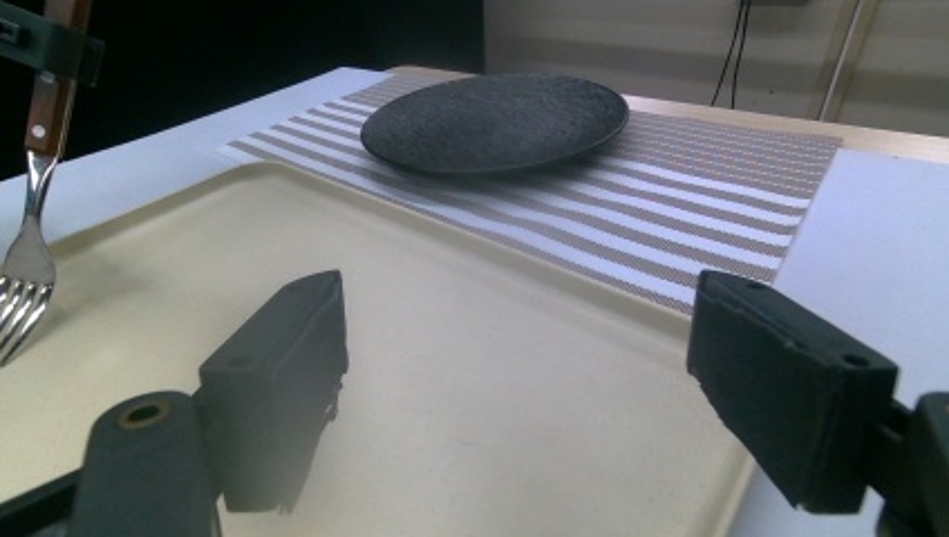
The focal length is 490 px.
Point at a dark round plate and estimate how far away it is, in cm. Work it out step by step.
Location: (493, 121)
Edges: (360, 131), (626, 117)
Size in pixels = sqrt((626 - 360)^2 + (131 - 117)^2) = 266 px
Real size ≈ 20.2 cm
Distance from the camera = focal length * real size / size in pixels = 490 * 20.2 / 266 = 37.2 cm
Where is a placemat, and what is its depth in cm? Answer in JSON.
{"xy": [672, 202], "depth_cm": 29.3}
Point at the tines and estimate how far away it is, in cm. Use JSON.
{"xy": [23, 294], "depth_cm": 25.2}
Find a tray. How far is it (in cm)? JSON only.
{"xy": [448, 336], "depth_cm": 21.7}
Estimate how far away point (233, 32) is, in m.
0.809
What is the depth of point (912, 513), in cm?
5.7
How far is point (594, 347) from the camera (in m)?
0.202
